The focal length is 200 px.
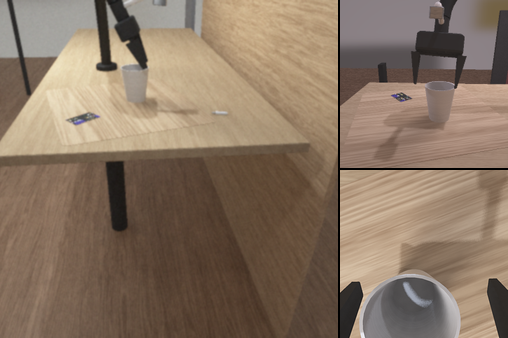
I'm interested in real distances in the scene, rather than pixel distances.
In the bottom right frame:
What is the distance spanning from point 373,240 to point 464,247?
125 mm

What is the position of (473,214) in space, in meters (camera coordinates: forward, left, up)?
(0.278, -0.068, 0.055)

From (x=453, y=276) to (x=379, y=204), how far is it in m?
0.141

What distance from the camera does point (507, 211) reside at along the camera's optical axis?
27.9 cm

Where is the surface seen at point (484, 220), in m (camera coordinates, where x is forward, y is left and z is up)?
(0.279, -0.084, 0.046)

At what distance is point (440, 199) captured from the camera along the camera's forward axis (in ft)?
0.904

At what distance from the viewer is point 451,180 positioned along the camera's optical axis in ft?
0.897

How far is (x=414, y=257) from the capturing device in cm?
28.2

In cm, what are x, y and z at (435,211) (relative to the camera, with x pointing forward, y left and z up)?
(27.7, -1.7, 5.8)

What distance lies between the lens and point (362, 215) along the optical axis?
27.6cm

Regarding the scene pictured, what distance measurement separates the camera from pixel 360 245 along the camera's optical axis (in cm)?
27.9

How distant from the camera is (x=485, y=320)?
29.2 centimetres

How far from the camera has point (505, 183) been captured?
275 millimetres

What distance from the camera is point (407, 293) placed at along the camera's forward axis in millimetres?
282
